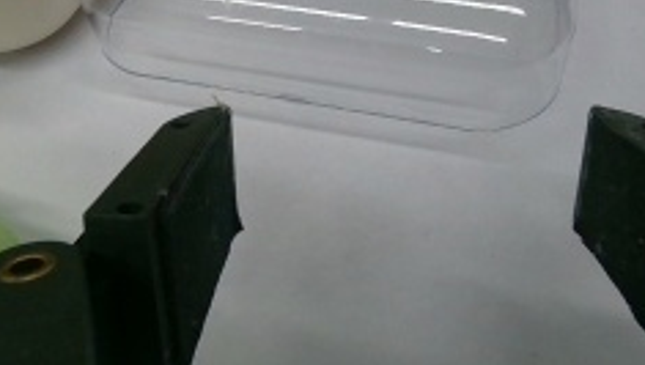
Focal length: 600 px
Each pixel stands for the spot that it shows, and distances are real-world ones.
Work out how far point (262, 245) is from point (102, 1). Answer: 9.5 cm
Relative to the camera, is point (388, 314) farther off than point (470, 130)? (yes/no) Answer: no
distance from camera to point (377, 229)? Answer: 13.2 cm
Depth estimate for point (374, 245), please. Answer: 13.0 cm
